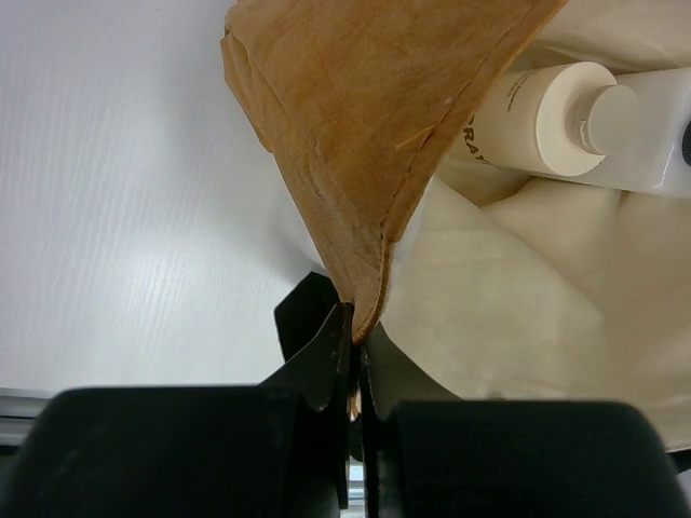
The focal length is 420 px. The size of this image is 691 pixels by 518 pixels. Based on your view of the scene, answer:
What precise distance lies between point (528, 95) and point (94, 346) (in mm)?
364

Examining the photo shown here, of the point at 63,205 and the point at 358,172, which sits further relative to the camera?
the point at 63,205

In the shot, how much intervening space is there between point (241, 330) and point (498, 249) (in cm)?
23.0

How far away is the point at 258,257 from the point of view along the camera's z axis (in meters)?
0.354

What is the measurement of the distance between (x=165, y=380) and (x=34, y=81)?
0.241 metres

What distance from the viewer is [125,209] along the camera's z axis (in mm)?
310

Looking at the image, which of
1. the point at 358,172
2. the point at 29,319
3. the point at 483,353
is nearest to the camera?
the point at 358,172

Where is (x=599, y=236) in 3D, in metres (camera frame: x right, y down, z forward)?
(0.184, -0.017, 0.309)

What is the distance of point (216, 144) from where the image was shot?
0.317m

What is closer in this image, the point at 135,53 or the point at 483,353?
the point at 483,353

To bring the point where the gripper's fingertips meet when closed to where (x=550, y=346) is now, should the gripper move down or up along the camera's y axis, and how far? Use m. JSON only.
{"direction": "down", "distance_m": 0.033}

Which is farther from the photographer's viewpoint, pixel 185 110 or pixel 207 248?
pixel 207 248

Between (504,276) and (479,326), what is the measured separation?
37 mm

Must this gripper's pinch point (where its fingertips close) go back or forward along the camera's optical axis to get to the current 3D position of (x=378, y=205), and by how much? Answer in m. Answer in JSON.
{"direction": "back", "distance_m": 0.048}

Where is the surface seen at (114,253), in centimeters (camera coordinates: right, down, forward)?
(-17.8, -0.5, 31.6)

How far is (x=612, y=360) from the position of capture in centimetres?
25.7

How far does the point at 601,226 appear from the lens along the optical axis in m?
0.310

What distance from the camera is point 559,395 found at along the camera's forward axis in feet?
0.771

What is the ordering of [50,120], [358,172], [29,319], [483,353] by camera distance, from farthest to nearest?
[29,319], [50,120], [483,353], [358,172]

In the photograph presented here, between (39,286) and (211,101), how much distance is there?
0.607ft

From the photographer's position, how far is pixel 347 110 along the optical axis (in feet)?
0.382

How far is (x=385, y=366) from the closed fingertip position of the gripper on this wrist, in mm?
59

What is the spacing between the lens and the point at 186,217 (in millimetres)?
326

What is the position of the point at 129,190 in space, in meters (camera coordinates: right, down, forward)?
(-0.163, -0.051, 0.307)

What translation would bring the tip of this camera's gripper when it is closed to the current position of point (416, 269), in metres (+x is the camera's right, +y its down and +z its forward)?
(0.033, -0.014, 0.069)

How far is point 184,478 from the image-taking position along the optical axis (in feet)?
0.097

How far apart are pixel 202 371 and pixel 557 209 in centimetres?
32.2
